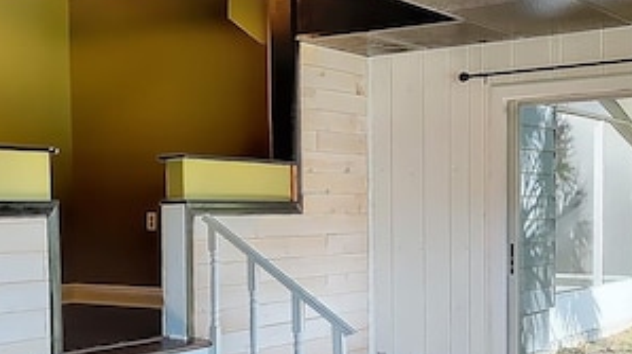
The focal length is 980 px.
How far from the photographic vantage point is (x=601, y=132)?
5307mm

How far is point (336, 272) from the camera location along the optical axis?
565cm

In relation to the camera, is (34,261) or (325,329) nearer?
(34,261)

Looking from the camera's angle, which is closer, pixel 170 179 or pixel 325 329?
pixel 170 179

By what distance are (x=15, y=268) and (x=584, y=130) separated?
124 inches

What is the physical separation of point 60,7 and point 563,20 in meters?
3.17

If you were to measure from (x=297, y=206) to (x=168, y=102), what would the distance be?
3.89 ft

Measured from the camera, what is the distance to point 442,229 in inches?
224

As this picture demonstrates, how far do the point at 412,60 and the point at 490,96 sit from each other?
1.76 feet

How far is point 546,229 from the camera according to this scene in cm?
548

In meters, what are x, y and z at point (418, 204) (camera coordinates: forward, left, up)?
(5.77, -0.60, -0.17)

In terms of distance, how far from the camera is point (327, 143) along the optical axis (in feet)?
18.4

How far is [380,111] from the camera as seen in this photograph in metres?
5.92

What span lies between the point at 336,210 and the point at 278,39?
1047mm

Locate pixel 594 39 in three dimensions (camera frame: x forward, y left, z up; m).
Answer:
(5.18, -1.43, 0.70)

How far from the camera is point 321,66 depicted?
5575mm

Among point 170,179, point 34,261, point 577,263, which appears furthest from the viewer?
point 577,263

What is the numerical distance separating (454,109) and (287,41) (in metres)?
1.07

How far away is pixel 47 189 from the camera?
12.7ft

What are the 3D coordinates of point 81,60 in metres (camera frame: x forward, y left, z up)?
(6.26, 1.50, 0.74)

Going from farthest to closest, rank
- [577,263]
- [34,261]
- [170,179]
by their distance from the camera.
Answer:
[577,263] > [170,179] > [34,261]

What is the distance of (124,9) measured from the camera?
20.0ft

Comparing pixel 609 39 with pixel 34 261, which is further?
pixel 609 39
